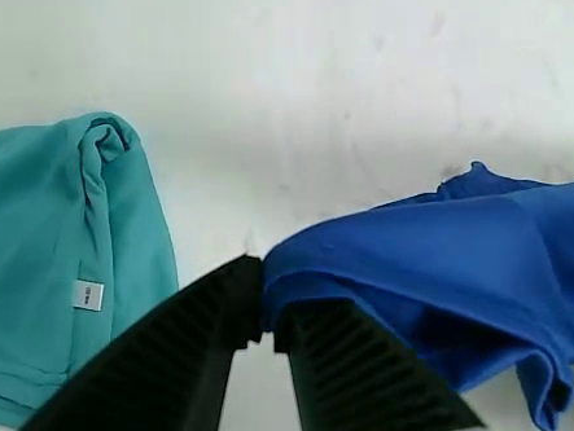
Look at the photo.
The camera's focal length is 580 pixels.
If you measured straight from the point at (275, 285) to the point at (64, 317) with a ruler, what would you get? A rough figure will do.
20 cm.
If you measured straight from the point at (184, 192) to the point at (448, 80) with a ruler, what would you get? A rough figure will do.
15 cm.
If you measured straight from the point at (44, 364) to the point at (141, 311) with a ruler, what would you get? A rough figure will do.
5 cm.
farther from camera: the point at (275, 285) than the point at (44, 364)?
No.
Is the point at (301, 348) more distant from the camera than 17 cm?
No.
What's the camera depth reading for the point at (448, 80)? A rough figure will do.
29 cm.
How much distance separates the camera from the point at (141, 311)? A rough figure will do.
30 cm.
